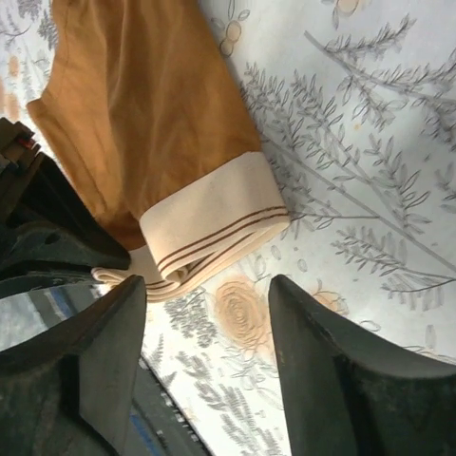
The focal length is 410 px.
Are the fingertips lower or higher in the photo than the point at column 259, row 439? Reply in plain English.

The fingertips are higher in the photo.

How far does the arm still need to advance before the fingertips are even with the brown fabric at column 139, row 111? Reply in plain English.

11.4 centimeters forward.

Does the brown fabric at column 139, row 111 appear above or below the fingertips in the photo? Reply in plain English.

The brown fabric at column 139, row 111 appears above the fingertips in the photo.

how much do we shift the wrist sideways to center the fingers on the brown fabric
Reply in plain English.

Just about 3.8 centimeters left.

